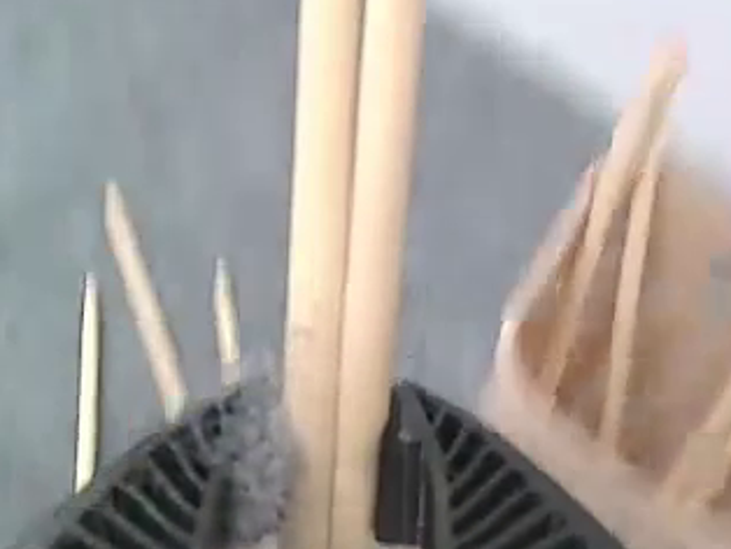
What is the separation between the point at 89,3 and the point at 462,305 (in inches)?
7.90

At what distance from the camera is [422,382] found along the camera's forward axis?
37.9cm

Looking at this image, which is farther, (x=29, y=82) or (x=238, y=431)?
(x=29, y=82)

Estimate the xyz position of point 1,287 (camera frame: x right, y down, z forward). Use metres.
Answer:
(-0.128, 0.004, 0.378)

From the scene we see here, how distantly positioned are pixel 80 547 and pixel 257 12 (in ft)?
1.23

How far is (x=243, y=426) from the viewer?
0.11 metres

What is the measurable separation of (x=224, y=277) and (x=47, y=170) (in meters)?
0.08

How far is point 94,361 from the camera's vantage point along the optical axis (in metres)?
0.37

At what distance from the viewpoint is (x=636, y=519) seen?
8.46 inches

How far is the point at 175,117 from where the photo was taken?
1.371 feet

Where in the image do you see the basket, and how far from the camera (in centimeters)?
[662,519], 20.9 centimeters

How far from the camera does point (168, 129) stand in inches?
16.33

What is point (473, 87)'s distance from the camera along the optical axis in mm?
442

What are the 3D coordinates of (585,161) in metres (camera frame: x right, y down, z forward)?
(0.092, -0.047, 0.432)

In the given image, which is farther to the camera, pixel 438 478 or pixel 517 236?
pixel 517 236

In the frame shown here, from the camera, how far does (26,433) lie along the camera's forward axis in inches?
14.06

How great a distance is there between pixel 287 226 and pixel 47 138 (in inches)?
3.87
